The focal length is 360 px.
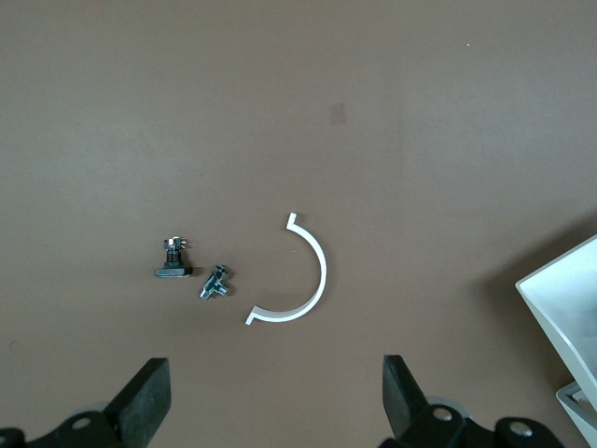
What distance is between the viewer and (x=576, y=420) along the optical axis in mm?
539

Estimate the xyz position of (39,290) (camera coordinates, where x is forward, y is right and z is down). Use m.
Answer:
(0.623, -0.455, 0.109)

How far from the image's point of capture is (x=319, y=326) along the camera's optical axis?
1.946 feet

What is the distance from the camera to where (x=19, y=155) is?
1.955 ft

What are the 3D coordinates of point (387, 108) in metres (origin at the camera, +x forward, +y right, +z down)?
(0.544, 0.130, -0.180)

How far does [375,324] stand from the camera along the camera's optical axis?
0.586 meters

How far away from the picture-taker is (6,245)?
2.024ft

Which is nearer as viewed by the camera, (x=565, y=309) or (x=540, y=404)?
(x=565, y=309)

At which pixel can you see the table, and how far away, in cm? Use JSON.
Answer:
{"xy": [276, 383], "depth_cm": 61.0}

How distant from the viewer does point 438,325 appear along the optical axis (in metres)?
0.578

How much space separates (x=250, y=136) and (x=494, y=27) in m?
0.392

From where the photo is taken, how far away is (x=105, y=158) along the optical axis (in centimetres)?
58.6

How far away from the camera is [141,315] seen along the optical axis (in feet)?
2.015

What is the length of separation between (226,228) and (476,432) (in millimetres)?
515

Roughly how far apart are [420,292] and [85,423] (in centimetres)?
53.6

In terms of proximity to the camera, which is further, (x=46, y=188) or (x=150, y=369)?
(x=46, y=188)

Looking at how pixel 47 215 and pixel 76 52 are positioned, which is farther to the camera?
pixel 47 215

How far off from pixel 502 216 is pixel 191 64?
0.533 metres
